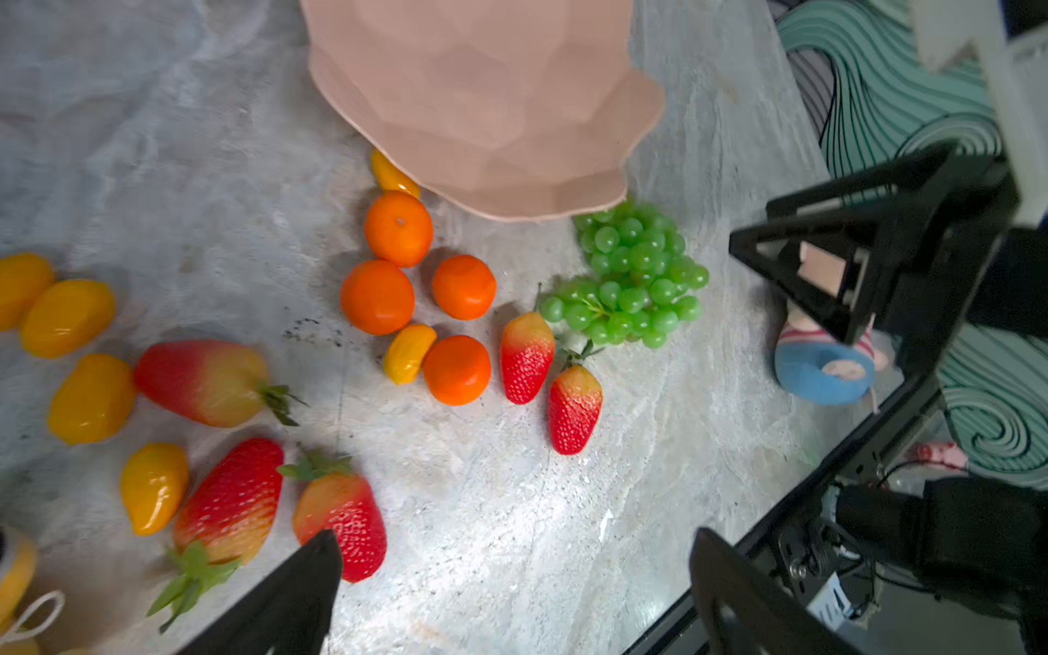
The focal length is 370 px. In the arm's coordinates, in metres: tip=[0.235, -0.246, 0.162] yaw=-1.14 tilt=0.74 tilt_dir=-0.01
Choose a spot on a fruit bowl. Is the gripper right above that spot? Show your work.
Fruit bowl: pixel (496, 94)
Spot straight below the gripper: (422, 466)
Gap right in the image ≈ 0.046 m
Gap up in the image ≈ 0.268 m
Image right, in the arm's axes = (cos(yaw), sin(yaw)) = (cos(-1.14), sin(-1.14)) = (0.418, -0.909)
Image up, in the arm's axes = (-sin(yaw), cos(yaw)) = (0.909, 0.418)
Move = gap right · image right + gap up · image up = 0.046 · (0.418, -0.909) + 0.268 · (0.909, 0.418) = (0.263, 0.070) m
New position = tip + move = (0.235, -0.246) + (0.263, 0.070) = (0.498, -0.176) m
Distance to move = √(0.263² + 0.070²) = 0.272 m
Lined up (within 0.02 m)? 0.272 ≥ 0.02, so no
